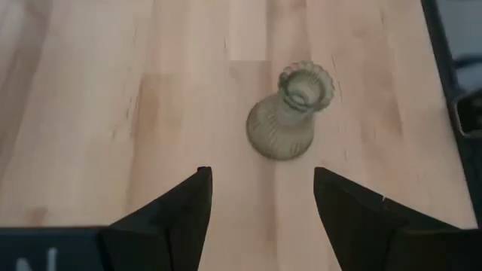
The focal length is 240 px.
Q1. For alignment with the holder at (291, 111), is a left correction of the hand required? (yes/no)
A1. no

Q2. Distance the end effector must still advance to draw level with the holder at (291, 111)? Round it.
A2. 3 inches

